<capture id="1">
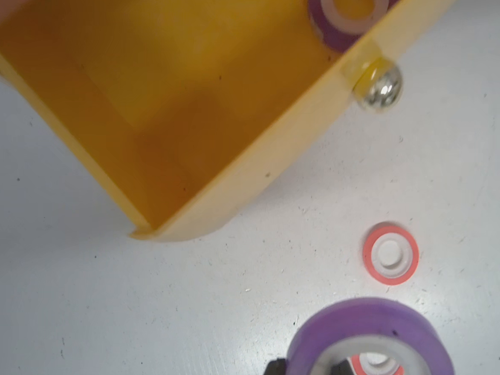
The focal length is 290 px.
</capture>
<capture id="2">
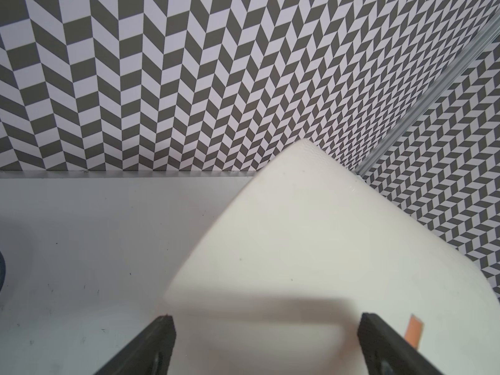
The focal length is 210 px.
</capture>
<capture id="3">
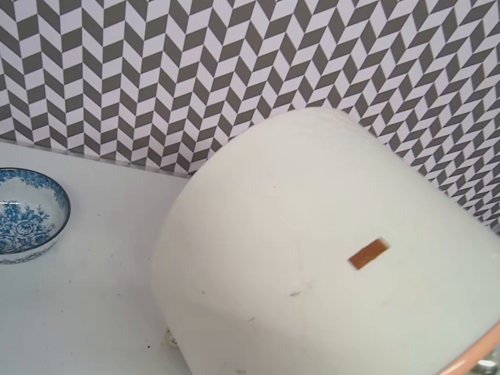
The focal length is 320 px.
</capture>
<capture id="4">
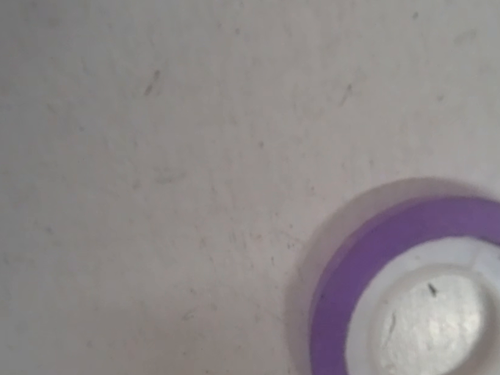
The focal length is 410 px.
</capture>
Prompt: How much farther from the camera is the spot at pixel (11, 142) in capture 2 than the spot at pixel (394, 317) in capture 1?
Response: 8.3 inches

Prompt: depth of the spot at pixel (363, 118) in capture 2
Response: 24.5 inches

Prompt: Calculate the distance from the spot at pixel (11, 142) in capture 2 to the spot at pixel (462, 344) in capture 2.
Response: 19.3 inches

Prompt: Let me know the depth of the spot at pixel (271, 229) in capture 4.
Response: 3.1 inches

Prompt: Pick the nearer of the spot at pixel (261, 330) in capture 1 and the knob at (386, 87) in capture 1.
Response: The knob at (386, 87) in capture 1

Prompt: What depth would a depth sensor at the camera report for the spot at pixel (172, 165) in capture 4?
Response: 3.1 inches

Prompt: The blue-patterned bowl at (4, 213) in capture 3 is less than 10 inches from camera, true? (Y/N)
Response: N

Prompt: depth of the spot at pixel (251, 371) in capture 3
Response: 6.9 inches

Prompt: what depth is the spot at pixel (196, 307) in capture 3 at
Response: 8.1 inches

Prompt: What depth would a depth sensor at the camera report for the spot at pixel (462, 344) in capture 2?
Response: 3.9 inches

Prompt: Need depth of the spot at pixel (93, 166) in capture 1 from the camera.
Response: 3.9 inches

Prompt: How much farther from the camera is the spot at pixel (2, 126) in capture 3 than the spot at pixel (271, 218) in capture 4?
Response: 14.4 inches

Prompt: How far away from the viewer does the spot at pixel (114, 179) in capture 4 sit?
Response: 3.1 inches

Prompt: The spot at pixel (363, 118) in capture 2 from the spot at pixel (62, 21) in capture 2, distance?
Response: 25.9 inches

